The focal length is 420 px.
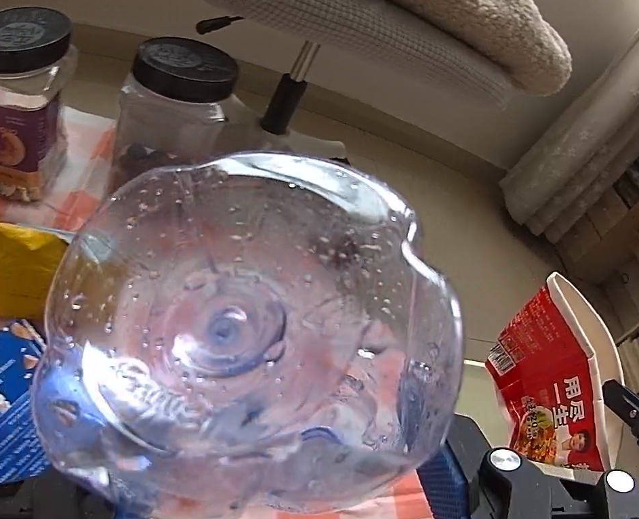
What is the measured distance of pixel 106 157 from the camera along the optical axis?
0.407 metres

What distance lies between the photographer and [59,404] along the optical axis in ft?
0.216

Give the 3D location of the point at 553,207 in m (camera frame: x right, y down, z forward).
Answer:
(0.828, -0.188, 1.306)

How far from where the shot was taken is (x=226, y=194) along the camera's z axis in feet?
0.315

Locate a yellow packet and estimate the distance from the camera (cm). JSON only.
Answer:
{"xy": [10, 267], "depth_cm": 24.0}

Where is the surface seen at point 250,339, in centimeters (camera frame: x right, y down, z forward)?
(-1.4, 1.6, 8.2)

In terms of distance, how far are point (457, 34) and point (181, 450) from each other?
1.751 ft

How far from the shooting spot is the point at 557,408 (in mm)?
245

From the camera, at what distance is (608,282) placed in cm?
159.5

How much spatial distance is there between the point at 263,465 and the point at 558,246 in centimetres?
175.0

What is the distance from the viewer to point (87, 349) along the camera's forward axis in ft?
0.245

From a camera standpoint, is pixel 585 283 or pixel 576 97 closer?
pixel 576 97

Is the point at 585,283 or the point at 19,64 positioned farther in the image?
the point at 585,283

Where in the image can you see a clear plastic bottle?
(247, 335)

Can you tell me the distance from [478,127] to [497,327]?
76.2 centimetres

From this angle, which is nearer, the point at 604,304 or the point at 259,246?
the point at 259,246

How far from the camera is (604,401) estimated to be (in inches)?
9.19

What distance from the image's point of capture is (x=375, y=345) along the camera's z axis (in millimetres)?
83

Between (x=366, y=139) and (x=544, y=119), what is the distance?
2.367 feet
